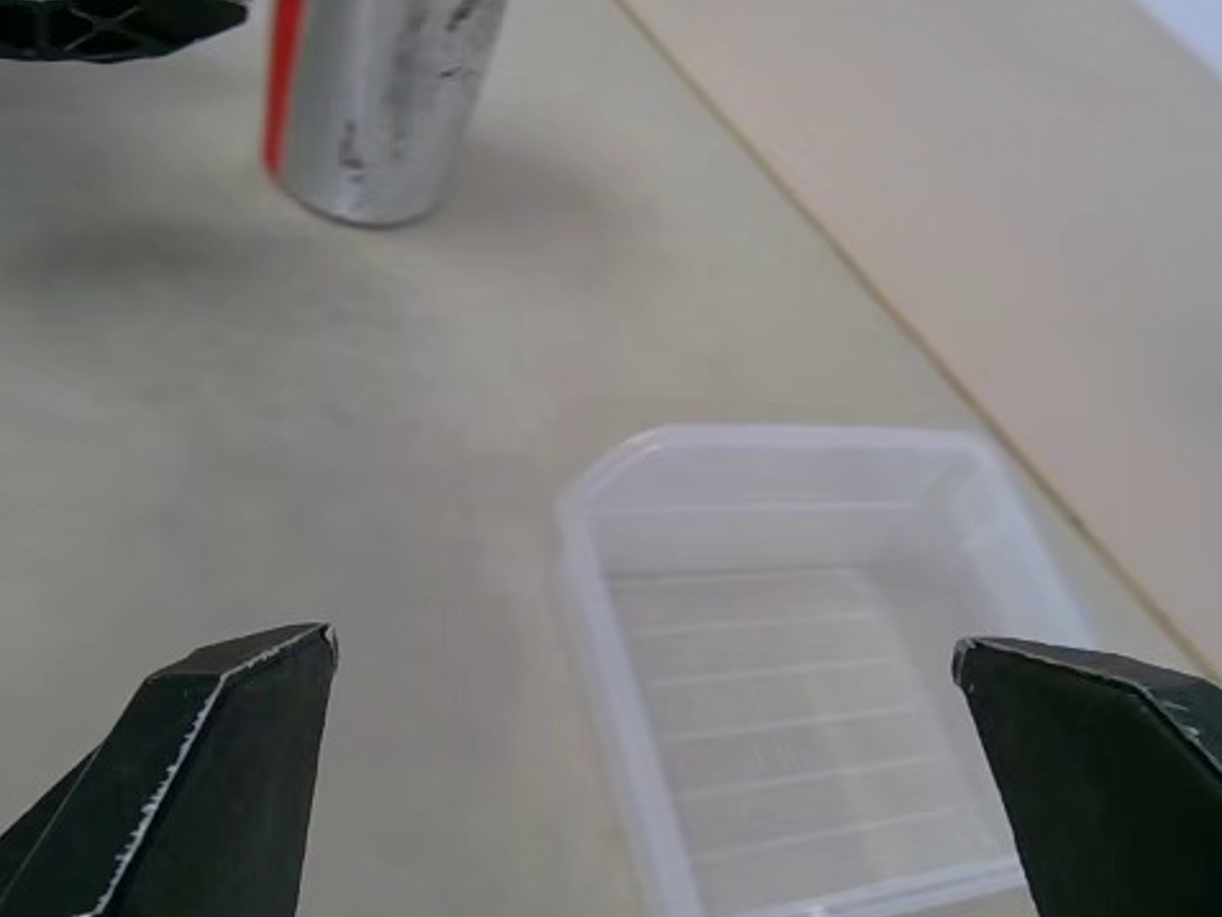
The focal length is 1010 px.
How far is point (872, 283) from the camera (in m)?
0.34
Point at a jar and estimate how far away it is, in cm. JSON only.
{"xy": [388, 67], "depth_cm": 23.1}
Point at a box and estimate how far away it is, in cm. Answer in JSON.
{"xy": [803, 682], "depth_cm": 23.7}
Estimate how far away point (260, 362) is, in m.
0.23
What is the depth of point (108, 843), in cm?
6.1
